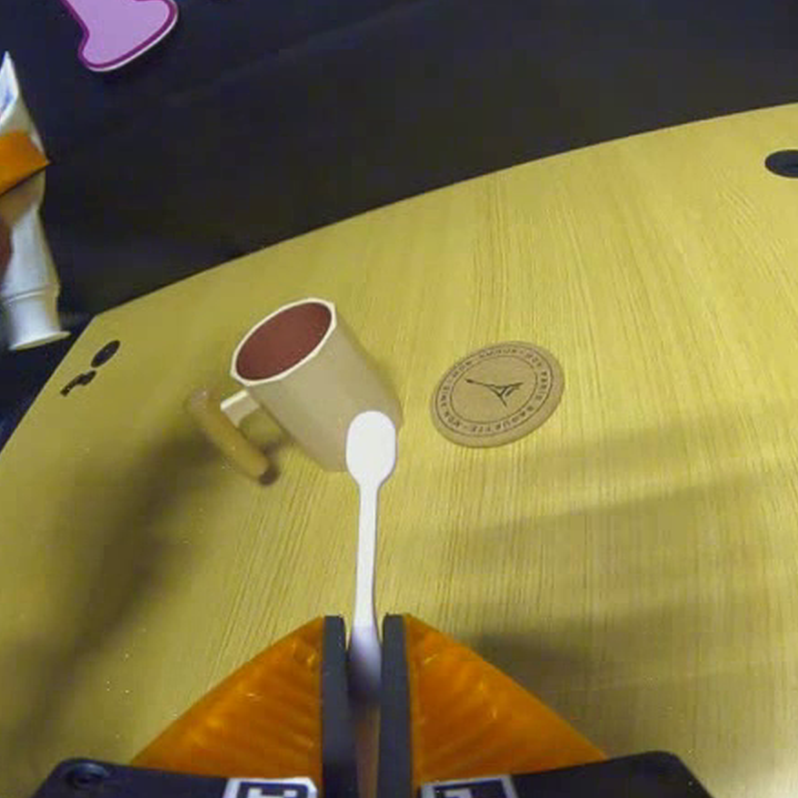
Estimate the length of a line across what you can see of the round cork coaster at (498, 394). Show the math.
Physical span ≈ 9.0 cm
Edge pixels: (433, 418), (561, 370)
Span in pixels = sqrt((561 - 433)^2 + (418 - 370)^2) = 137 px
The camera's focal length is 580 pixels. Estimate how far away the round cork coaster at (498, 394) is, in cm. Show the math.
Distance = focal length * physical span / span in pixels = 580 * 9.0 / 137 = 38.1 cm
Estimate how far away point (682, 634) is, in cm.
19.5
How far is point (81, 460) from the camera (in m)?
0.575
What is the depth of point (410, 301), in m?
0.496
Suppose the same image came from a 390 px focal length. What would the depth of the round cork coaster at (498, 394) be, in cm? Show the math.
Distance = focal length * physical span / span in pixels = 390 * 9.0 / 137 = 25.6 cm
